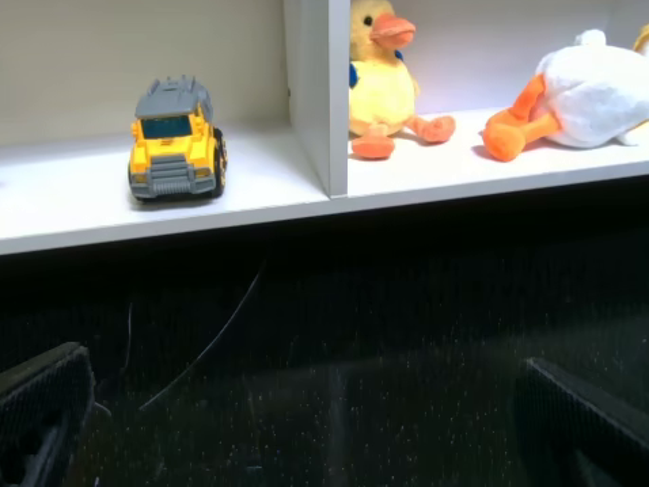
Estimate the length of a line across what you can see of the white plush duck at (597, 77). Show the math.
Real span ≈ 8.9 cm
Opposite edges: (591, 30), (607, 141)
Span in pixels = √((607 - 591)² + (141 - 30)²) = 112 px
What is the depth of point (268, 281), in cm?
38.0
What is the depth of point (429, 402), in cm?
26.7
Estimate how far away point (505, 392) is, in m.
0.268
